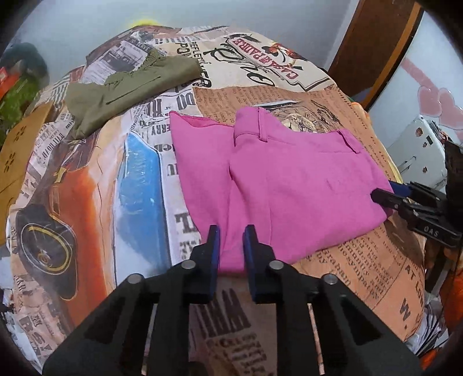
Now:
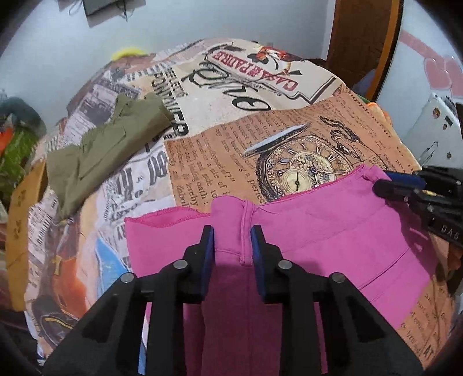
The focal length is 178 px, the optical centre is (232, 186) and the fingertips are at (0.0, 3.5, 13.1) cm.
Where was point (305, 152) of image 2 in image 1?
[297, 114]
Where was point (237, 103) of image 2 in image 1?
[251, 76]
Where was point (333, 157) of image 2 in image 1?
[317, 122]
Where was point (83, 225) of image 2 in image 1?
[100, 140]
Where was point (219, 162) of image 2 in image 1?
[234, 107]
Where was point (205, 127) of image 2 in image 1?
[225, 85]
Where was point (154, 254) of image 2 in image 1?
[192, 141]
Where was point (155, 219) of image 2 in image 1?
[191, 120]
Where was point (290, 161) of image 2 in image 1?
[285, 116]
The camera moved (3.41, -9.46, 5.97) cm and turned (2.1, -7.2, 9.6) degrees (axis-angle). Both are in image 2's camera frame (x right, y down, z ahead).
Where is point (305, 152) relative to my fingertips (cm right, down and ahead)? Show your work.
In image 1: (297, 114)
Lens distortion: too large to triangulate
Depth by eye ≈ 21.3 cm
Right of the camera ≈ 9.4 cm
Down from the camera ≈ -4.3 cm
Offset = (right, down, depth) - fingertips = (9.4, -4.3, 21.3) - (0.0, 3.5, 13.1) = (9.4, -7.8, 8.2) cm
Would closing now pinch that exact spot? no
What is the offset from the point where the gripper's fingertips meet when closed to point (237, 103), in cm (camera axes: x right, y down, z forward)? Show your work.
In image 1: (251, 76)
Lens distortion: too large to triangulate
Depth by eye ≈ 27.9 cm
Right of the camera ≈ 0.9 cm
Down from the camera ≈ -14.1 cm
Offset = (right, down, depth) - fingertips = (0.9, -14.1, 27.9) - (0.0, 3.5, 13.1) = (0.9, -17.6, 14.8) cm
Would closing now pinch that exact spot? no
